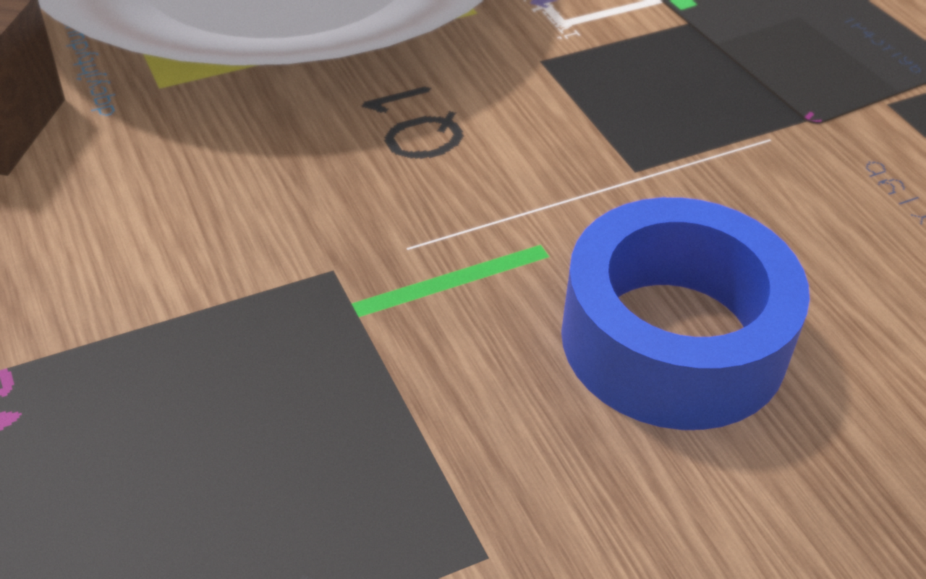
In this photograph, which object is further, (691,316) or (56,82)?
(56,82)

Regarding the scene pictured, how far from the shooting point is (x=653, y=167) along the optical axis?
0.920 ft

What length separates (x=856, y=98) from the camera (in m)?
0.301

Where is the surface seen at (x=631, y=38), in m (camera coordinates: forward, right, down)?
(0.318, 0.047, -0.070)

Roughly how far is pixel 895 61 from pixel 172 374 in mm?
210

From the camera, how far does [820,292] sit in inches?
9.94

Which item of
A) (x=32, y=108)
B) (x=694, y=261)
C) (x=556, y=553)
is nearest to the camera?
(x=556, y=553)

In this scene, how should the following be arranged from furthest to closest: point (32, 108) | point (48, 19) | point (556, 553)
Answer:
point (48, 19)
point (32, 108)
point (556, 553)

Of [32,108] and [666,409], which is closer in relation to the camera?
[666,409]

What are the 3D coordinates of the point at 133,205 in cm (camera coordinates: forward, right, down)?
(26.6, -7.6, -2.0)

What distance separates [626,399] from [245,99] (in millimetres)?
133

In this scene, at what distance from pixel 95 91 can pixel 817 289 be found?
0.185 m

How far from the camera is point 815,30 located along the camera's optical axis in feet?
1.058

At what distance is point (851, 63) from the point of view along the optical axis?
0.312 m

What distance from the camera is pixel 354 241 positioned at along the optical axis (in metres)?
0.259

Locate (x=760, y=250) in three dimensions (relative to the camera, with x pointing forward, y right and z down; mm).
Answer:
(234, 61, -8)

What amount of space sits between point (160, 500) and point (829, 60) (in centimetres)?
21.1

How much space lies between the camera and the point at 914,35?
32.2cm

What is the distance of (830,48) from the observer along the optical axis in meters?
0.317

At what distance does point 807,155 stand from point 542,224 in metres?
0.073

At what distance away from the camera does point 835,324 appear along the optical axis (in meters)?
0.246

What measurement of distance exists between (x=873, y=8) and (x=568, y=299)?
6.41 inches
